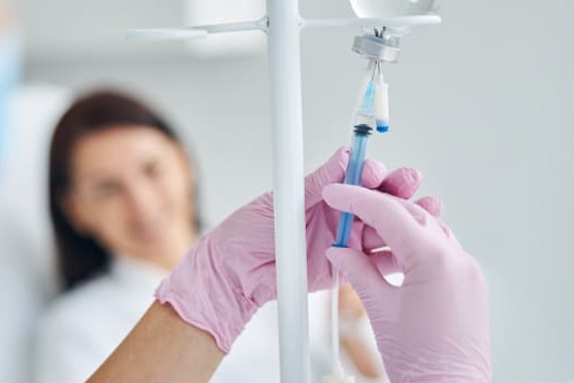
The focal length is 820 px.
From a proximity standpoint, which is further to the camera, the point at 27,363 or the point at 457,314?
the point at 27,363

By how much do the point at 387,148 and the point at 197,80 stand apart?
37.6 inches

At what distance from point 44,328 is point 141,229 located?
0.29 meters

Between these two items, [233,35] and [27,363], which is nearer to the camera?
[27,363]

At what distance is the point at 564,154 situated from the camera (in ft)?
5.76

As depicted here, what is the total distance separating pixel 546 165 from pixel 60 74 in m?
1.29

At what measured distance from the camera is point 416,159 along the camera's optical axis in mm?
1606

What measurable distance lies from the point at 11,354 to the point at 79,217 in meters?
0.33

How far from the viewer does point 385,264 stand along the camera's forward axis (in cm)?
90

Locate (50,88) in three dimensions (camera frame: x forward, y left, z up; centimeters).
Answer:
(204, 60, 26)

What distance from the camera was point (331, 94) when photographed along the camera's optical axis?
1.37 meters

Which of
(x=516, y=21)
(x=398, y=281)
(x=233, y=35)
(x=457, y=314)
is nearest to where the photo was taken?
(x=457, y=314)

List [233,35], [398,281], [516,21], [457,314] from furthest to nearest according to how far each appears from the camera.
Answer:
[233,35] → [516,21] → [398,281] → [457,314]

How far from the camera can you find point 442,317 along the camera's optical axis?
777 millimetres

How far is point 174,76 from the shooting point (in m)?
2.28

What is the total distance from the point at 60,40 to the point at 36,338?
74cm

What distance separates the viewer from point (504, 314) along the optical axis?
186 centimetres

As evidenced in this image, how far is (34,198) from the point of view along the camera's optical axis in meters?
1.88

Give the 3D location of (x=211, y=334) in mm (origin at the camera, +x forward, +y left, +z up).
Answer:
(877, 82, -155)

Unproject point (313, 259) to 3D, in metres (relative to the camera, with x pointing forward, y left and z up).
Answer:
(0.92, -0.03, -0.08)

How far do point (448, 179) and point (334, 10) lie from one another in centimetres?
56

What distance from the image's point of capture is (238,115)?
228 centimetres
